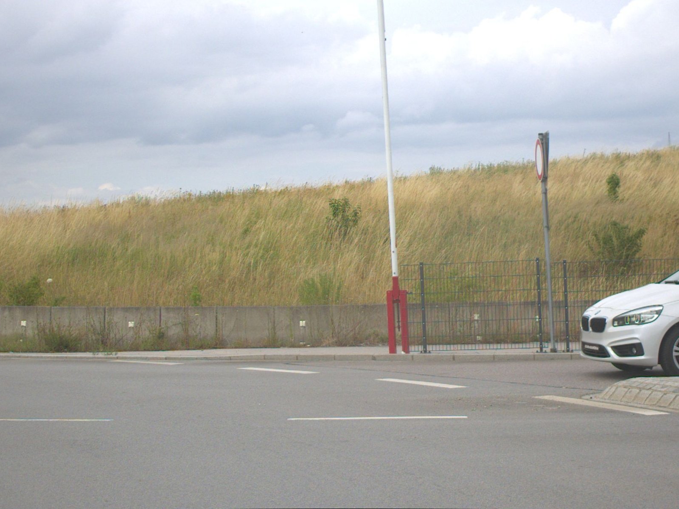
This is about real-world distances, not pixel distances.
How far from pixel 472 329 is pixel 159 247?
30.4 feet

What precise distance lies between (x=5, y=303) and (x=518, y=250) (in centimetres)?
1105

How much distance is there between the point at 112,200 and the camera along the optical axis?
34969 millimetres

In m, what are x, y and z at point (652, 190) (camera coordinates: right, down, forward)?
(7.94, -1.62, 36.79)

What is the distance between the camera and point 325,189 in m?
38.4

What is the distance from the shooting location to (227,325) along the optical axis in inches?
998

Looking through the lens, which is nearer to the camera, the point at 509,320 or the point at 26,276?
the point at 509,320

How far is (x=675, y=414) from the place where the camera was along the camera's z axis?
13.2 metres

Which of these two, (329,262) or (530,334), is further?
(329,262)

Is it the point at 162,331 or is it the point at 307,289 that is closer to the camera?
the point at 162,331

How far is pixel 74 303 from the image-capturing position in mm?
27841

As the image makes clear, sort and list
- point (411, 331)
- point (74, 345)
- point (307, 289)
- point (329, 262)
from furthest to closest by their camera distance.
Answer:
point (329, 262)
point (307, 289)
point (74, 345)
point (411, 331)

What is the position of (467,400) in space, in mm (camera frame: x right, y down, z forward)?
(1308, 1482, 14854)

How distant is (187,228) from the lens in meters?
34.4

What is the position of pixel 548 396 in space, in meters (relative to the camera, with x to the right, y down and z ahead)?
(2.20, 1.49, 15.30)

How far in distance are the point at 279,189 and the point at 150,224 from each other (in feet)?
15.1

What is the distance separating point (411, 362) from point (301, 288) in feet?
28.7

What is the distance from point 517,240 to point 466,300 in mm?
6558

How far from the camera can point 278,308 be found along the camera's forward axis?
27902 millimetres

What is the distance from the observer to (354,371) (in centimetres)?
1917

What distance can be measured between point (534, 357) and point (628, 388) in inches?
163

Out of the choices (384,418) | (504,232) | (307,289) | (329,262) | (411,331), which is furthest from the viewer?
(504,232)

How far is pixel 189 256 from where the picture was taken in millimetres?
30633
